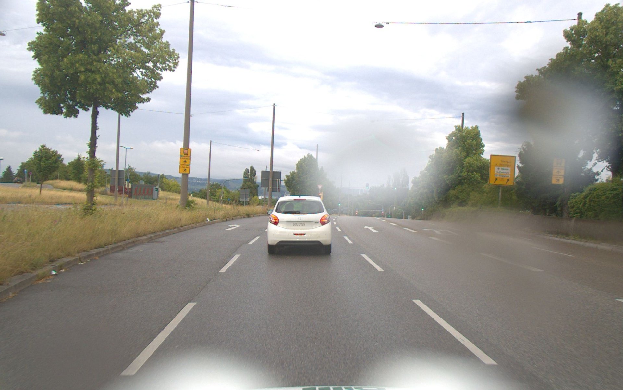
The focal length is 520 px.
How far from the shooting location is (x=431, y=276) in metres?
10.2

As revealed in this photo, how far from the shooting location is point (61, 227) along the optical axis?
12.3 metres

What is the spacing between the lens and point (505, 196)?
121 ft

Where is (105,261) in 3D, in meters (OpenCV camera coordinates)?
(-4.78, 1.50, 11.88)

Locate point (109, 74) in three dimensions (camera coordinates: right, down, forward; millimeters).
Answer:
(-6509, -3516, 16500)

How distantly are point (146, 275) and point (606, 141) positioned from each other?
21.6 meters

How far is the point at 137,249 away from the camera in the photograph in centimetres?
1429

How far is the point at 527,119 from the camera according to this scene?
85.0 ft

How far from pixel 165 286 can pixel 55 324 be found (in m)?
2.70

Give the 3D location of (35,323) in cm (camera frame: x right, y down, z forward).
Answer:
(-325, 145, 607)

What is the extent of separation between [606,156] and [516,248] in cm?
1361

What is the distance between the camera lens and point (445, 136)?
184 ft

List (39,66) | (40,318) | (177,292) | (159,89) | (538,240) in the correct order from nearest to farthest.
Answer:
(40,318) → (177,292) → (39,66) → (159,89) → (538,240)

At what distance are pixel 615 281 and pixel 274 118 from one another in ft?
172

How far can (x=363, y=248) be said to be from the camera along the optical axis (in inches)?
605

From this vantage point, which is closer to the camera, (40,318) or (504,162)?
(40,318)

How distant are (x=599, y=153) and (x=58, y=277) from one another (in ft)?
81.8

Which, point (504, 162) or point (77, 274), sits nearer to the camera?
point (77, 274)

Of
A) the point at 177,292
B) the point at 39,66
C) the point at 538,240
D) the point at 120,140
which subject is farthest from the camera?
the point at 120,140

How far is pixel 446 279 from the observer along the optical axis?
9.96 m

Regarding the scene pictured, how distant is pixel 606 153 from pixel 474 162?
81.2 feet

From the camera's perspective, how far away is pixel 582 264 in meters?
13.2

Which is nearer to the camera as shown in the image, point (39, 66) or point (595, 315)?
point (595, 315)
